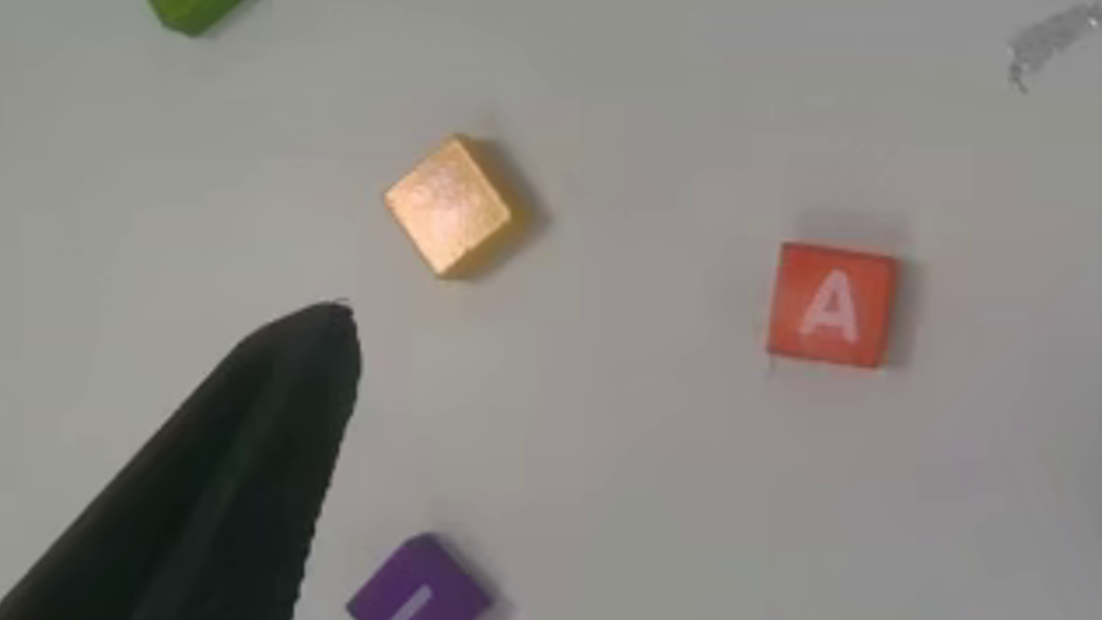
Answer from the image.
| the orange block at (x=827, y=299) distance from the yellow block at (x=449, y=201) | 10.9 cm. |
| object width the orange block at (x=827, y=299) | 3.1 cm. |
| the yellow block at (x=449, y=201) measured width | 3.1 cm. |
